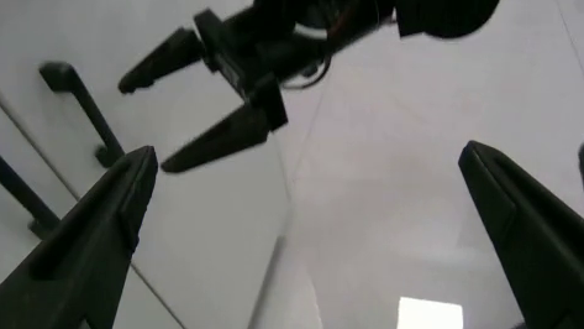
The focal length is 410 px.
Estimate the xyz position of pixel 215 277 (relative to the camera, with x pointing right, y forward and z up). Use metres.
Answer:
(-0.115, 0.599, -0.170)

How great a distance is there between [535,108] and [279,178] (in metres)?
0.710

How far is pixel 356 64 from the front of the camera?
1.286 m

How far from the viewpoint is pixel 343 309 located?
32.28 inches

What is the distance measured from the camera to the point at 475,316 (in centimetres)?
76.4

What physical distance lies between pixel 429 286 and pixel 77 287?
0.834m

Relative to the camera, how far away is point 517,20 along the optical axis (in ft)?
4.276

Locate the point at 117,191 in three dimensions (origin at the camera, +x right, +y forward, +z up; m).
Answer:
(-0.048, 0.109, -0.007)

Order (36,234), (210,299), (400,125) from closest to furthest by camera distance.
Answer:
(36,234), (210,299), (400,125)

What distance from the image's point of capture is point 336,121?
1.145 metres

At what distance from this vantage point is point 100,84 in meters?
0.374

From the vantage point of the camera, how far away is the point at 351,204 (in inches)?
38.19

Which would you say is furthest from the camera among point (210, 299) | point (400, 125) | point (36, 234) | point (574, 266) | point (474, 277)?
point (400, 125)

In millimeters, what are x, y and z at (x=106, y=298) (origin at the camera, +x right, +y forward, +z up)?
(-44, 93, -32)

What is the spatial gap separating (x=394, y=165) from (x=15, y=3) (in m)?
0.867

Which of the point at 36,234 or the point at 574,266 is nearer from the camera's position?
the point at 574,266

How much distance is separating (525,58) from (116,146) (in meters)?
1.206

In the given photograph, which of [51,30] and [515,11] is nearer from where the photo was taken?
[51,30]

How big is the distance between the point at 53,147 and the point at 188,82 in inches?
8.67

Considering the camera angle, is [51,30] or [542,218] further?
[51,30]

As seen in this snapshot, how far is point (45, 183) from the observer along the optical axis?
320mm

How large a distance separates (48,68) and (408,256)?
755 millimetres

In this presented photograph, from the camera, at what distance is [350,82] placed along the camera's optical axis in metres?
1.238
